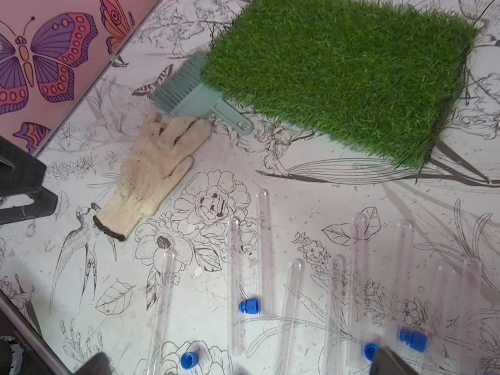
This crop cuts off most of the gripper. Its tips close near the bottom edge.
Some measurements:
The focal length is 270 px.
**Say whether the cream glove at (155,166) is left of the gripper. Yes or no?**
yes

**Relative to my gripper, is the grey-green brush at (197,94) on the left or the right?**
Should be left.

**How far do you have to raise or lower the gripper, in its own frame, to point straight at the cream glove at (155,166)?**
The TCP, moving up or down in the tool frame to center on the cream glove at (155,166), needs to go 0.033 metres down.

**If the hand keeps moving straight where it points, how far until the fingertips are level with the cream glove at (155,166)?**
0.326 metres or so.

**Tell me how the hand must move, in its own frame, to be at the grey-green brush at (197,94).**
Move 0.078 metres left, 0.053 metres up and 0.417 metres forward.

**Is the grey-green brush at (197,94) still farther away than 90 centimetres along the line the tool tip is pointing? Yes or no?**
no

